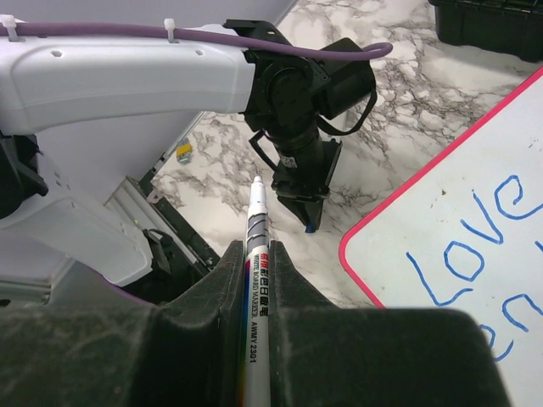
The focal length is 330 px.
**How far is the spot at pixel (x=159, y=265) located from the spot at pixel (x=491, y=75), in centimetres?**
53.5cm

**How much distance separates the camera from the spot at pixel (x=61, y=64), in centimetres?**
20.6cm

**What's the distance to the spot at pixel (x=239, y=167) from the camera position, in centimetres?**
60.3cm

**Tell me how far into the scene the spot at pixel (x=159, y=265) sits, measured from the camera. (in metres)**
0.442m

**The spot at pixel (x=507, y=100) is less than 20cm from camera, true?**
no

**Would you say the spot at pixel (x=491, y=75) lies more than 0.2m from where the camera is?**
yes

